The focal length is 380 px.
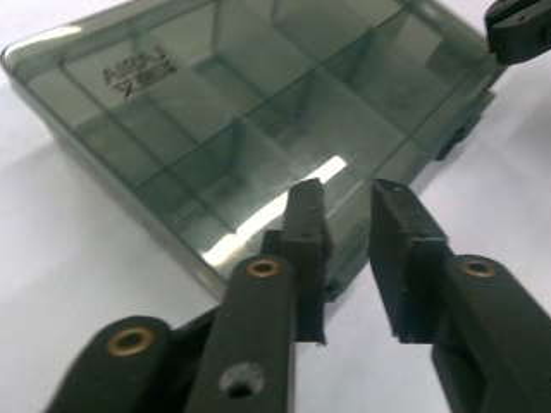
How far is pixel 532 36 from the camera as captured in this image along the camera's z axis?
164 mm

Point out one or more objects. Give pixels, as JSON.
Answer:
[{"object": "dark latches", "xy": [460, 136]}]

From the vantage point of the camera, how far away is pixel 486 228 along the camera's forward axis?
0.197m

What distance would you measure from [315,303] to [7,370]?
0.119m

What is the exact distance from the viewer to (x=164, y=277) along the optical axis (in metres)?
0.156

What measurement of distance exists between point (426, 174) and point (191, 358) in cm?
17.8

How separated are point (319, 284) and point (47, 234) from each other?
0.128 metres

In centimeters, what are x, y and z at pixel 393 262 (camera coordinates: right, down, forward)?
(2.6, 1.3, 8.2)

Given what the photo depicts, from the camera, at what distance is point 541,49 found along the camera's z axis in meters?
0.168

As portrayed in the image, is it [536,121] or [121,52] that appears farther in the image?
[536,121]

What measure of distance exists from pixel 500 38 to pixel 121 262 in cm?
19.7

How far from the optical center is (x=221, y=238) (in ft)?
0.546

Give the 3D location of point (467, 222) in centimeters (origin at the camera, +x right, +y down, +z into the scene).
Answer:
(10.5, 0.9, 19.6)

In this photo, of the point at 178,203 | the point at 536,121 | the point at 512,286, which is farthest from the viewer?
the point at 536,121

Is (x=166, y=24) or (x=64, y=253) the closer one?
(x=64, y=253)

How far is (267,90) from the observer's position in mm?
202

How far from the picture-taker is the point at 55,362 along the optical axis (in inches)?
5.38

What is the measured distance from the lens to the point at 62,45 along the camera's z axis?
0.150m
